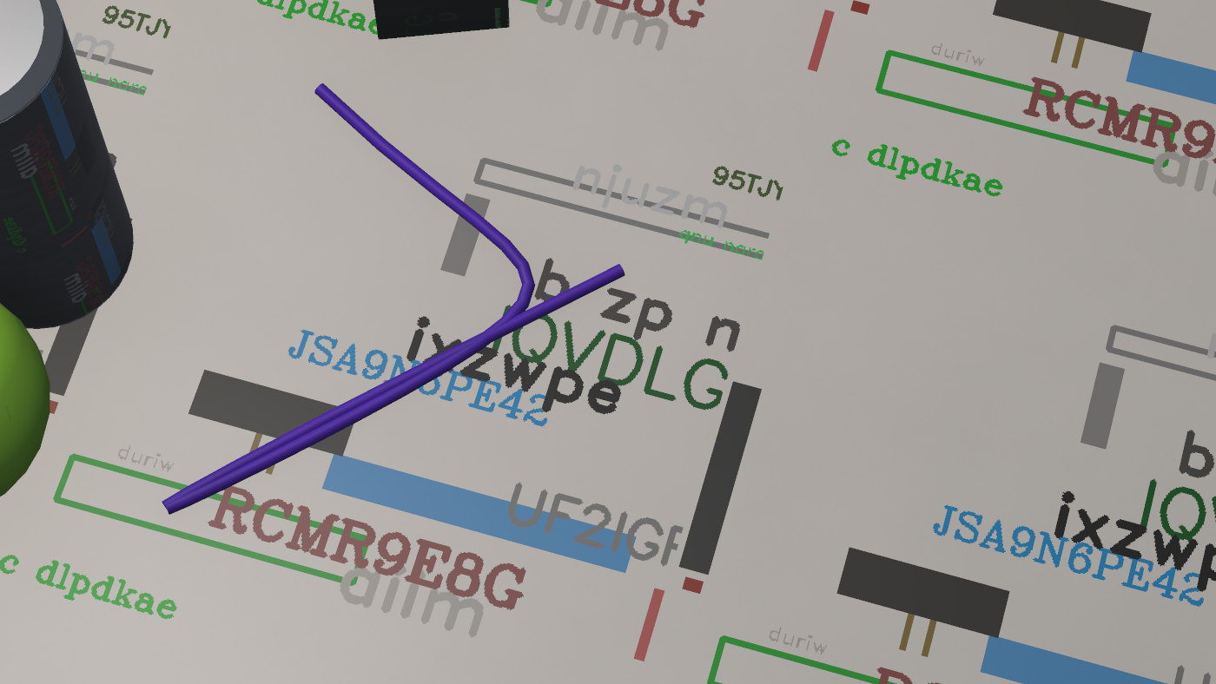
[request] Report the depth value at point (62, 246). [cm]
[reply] 78.4
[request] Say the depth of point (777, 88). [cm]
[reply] 86.3
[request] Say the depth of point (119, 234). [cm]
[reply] 81.5
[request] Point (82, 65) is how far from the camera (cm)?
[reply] 86.3
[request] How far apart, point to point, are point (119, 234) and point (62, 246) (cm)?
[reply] 3.3
